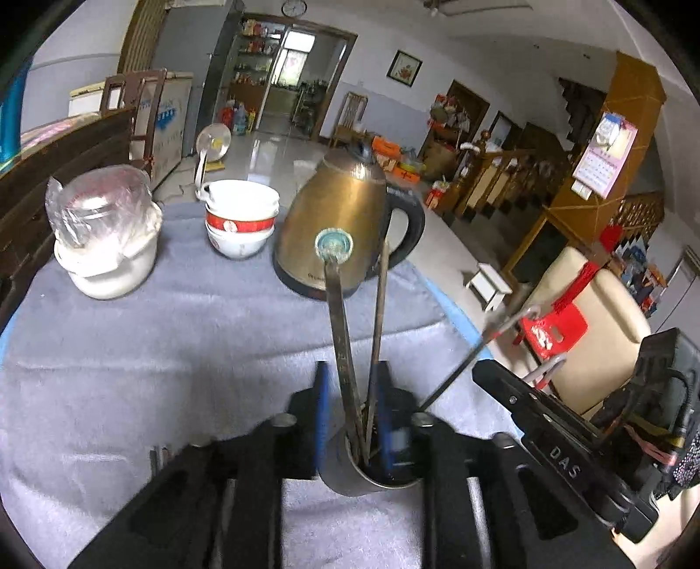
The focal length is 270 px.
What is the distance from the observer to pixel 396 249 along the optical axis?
44.7 centimetres

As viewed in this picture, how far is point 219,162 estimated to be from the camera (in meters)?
2.067

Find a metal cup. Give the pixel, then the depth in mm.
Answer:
[372, 475], 165 mm

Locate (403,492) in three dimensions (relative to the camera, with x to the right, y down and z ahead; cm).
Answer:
(6.1, 21.7, 24.3)

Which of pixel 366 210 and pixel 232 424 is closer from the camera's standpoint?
pixel 232 424

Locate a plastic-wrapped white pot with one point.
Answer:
(104, 237)

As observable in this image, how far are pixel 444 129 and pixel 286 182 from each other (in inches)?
139.20

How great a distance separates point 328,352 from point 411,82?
4832mm

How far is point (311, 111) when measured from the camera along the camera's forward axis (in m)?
3.687

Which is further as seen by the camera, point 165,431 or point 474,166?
point 474,166

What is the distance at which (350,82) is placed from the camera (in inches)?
126.17

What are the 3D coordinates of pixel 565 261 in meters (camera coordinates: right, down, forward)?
(1.432, -0.258, 1.339)

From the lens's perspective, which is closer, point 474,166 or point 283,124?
point 474,166

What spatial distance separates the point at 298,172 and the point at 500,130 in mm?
5965

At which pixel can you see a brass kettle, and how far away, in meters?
(345, 228), 0.346 meters

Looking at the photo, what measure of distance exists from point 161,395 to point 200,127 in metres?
2.902

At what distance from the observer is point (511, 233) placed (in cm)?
252.9

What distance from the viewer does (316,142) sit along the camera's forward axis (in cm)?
394.2

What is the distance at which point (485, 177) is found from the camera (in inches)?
102.25

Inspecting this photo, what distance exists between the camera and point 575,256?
1.268 meters
